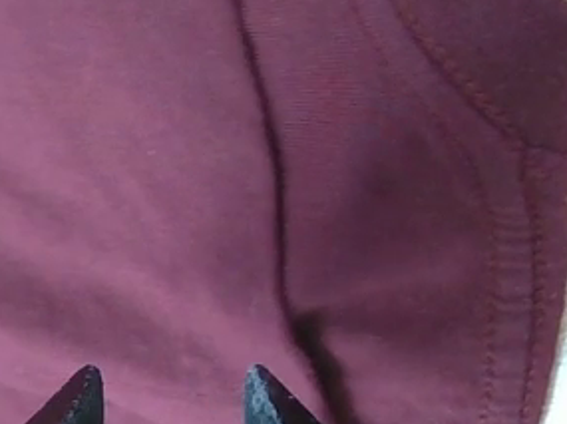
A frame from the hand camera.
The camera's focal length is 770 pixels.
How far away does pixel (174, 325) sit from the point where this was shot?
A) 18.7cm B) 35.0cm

A)

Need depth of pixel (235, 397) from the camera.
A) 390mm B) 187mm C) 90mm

B)

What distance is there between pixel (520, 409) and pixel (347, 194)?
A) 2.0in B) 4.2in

A)

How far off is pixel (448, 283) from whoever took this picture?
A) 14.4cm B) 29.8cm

A)

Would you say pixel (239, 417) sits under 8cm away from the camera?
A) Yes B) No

B)

